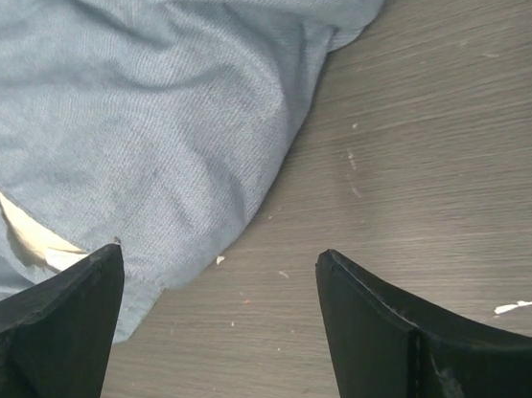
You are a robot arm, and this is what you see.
how far forward along the gripper's pointing direction is the grey-blue cloth near 108,87 relative to the finger tips
Give it in cm. A rough figure will do. Digits only.
=> 18
Whether the grey-blue cloth near 108,87 is to the gripper's right.
=> no
